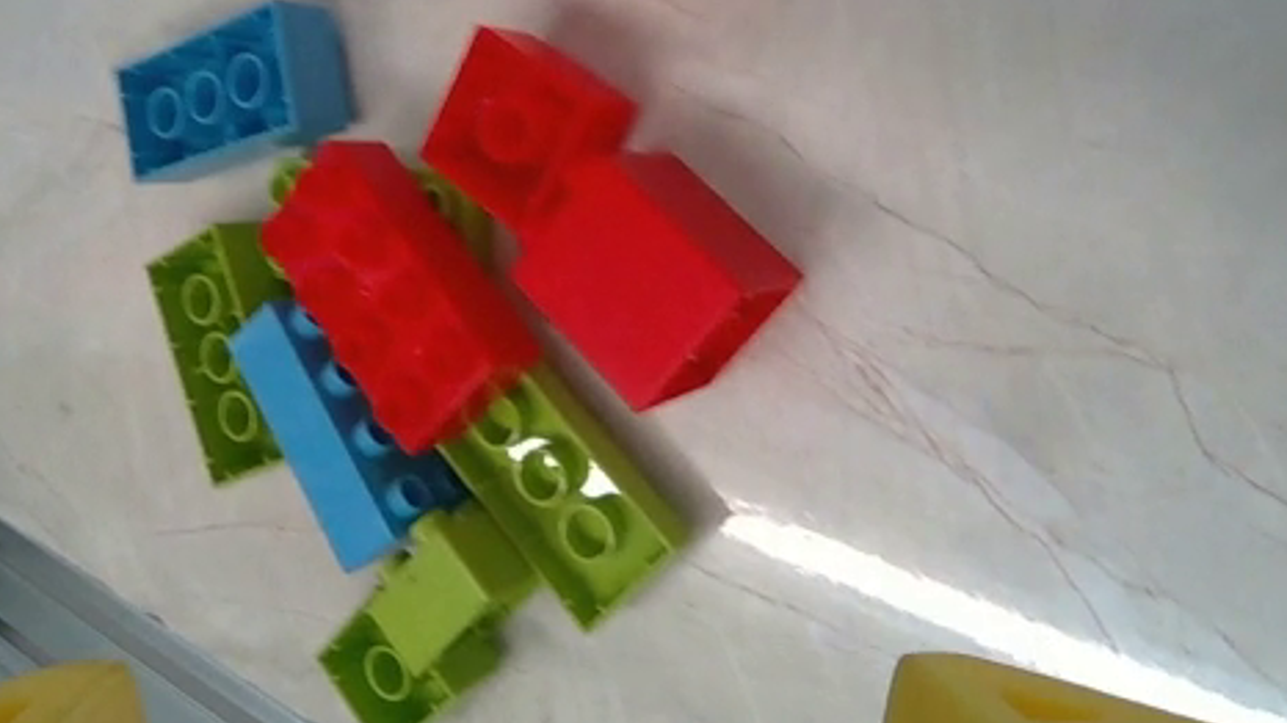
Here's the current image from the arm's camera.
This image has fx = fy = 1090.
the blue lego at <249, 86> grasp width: 3.4 centimeters
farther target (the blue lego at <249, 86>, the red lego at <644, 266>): The blue lego
